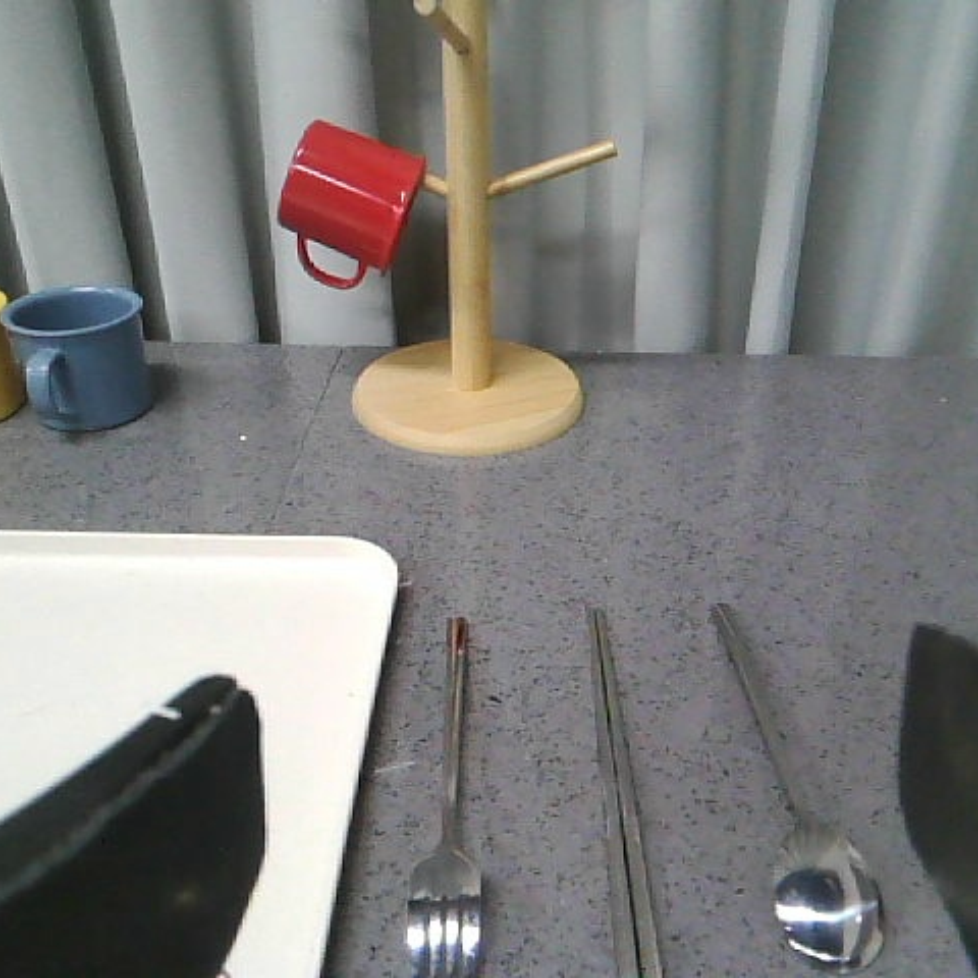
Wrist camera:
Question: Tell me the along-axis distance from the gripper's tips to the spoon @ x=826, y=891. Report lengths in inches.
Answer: 7.0

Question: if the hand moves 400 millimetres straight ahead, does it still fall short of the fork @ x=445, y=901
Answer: no

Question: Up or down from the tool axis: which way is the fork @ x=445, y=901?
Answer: down

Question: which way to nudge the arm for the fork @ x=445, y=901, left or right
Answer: left

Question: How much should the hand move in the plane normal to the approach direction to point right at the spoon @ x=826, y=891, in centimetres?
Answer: 8.5 to the right; 18.9 down

